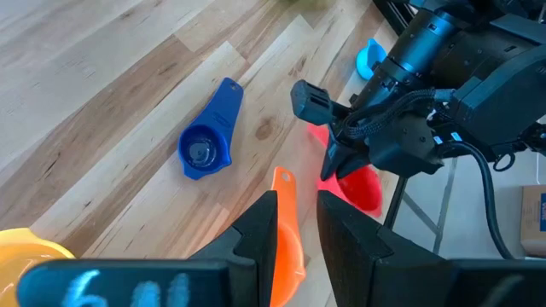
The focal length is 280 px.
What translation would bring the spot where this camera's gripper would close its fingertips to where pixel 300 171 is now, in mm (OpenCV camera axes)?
(25, 2, 262)

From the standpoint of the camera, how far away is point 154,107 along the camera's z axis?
284 mm

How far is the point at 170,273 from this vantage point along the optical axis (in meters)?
0.035

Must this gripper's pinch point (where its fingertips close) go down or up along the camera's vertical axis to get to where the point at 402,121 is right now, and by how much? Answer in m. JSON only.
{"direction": "up", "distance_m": 0.050}

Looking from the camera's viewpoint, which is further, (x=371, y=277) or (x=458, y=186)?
(x=458, y=186)

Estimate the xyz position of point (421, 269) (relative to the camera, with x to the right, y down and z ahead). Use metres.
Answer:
(0.024, 0.018, 0.044)

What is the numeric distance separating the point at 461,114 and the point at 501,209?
342.8cm

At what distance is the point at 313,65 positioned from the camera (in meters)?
0.425

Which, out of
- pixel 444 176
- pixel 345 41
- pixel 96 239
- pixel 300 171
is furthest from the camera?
pixel 444 176

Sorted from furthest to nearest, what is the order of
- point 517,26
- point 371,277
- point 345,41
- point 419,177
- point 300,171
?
1. point 419,177
2. point 345,41
3. point 300,171
4. point 517,26
5. point 371,277

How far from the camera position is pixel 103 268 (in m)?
0.035

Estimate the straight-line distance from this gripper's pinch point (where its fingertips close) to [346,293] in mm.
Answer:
40

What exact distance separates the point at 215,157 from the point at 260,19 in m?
0.215

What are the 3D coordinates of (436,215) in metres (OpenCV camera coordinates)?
(1.239, 0.456, 2.105)

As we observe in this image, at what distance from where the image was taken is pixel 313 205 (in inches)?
14.70

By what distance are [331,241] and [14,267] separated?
0.811ft

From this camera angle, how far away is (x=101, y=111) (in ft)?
0.844

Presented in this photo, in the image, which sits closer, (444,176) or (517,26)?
(517,26)

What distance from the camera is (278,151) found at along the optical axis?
0.359 m

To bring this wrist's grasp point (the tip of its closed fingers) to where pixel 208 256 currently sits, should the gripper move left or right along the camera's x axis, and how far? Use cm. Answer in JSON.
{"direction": "left", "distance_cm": 2.4}

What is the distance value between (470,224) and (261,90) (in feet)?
8.970

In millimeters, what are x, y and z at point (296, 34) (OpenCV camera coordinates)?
(33, -184, 417)

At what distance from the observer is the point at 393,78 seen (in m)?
0.257

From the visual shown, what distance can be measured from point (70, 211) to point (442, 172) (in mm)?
2576

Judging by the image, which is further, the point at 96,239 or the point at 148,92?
the point at 148,92

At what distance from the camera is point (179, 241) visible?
273 millimetres

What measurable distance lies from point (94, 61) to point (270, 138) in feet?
0.668
